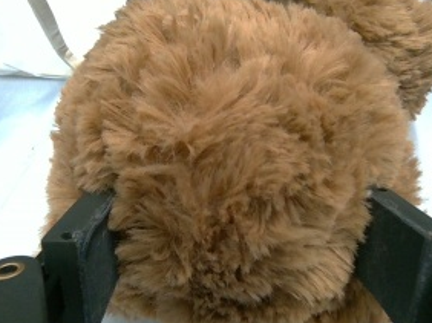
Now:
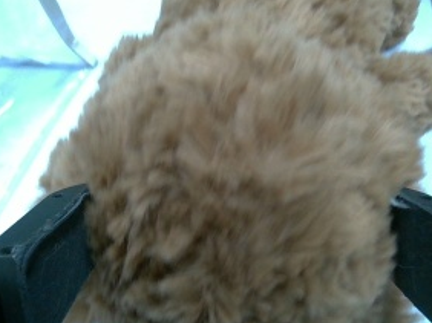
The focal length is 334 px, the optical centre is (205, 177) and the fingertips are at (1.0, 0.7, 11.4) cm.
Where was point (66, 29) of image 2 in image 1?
[59, 40]
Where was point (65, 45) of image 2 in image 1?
[56, 55]
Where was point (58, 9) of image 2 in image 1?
[52, 19]
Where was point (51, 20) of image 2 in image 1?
[43, 30]
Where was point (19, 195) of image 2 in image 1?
[4, 218]
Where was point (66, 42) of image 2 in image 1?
[58, 52]
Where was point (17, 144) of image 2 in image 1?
[2, 161]
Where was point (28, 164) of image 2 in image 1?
[15, 183]
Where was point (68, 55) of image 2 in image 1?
[59, 67]
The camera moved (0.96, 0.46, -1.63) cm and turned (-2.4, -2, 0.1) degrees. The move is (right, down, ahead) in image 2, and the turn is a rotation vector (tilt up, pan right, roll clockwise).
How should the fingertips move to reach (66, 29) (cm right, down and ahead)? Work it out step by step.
Same point in image 1: (59, 40)
Lens distortion: small
Without the rotation = (59, 40) rotated by (2.4, 2, -0.1) degrees = (70, 26)
Parallax in x = 70 − 66 = 4 px, too small to triangulate
Estimated depth ≈ 27.7 cm
Right of the camera = (x − centre x) × depth ÷ focal length = (66 − 205) × 27.7 ÷ 334 = -11.5 cm
Down from the camera = (y − centre y) × depth ÷ focal length = (29 − 177) × 27.7 ÷ 334 = -12.3 cm
From the fingertips = (right, down, depth) − fingertips = (-11.5, -12.3, 27.7) − (1.0, 0.7, 11.4) = (-12.5, -13.0, 16.3) cm
Is that point where the fingertips would close? no
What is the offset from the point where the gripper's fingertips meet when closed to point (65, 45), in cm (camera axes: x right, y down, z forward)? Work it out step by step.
Same point in image 1: (56, 55)
Lens distortion: small
Without the rotation = (56, 55) rotated by (2.4, 2, -0.1) degrees = (67, 41)
Parallax in y = 41 − 45 = -4 px, too small to triangulate
Estimated depth ≈ 30.1 cm
Right of the camera ≈ -12.8 cm
Down from the camera ≈ -12.1 cm
From the fingertips = (right, down, depth) − fingertips = (-12.8, -12.1, 30.1) − (1.0, 0.7, 11.4) = (-13.8, -12.8, 18.7) cm
Is that point where the fingertips would close? no
